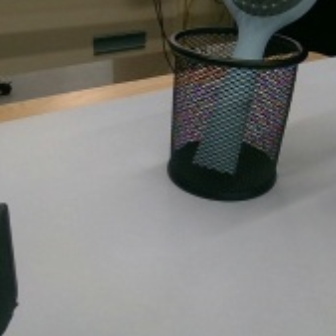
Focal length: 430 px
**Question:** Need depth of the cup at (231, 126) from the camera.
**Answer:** 27.9 cm

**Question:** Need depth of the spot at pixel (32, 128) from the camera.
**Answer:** 39.2 cm

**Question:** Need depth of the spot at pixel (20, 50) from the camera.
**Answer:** 139.6 cm

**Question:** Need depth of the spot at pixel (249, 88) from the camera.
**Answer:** 26.4 cm

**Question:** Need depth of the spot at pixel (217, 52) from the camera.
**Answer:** 31.5 cm

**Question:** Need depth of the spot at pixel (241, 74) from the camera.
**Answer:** 25.9 cm

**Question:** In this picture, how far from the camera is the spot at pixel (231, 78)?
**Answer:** 26.1 cm

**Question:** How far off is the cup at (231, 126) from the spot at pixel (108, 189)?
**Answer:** 9.8 cm

